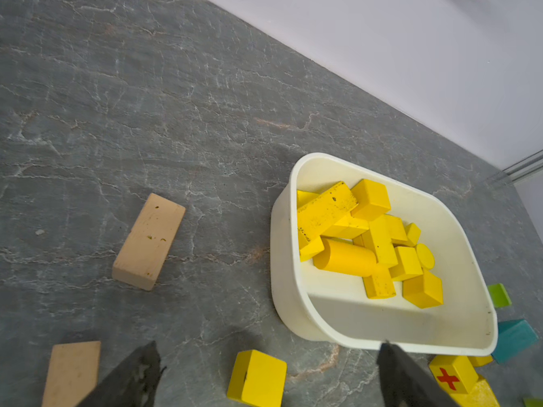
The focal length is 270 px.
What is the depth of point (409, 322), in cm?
31.0
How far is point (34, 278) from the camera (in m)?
0.181
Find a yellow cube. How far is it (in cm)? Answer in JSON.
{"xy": [423, 290], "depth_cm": 30.1}
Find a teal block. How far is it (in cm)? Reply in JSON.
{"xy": [518, 336], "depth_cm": 35.1}
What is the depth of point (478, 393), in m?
0.281
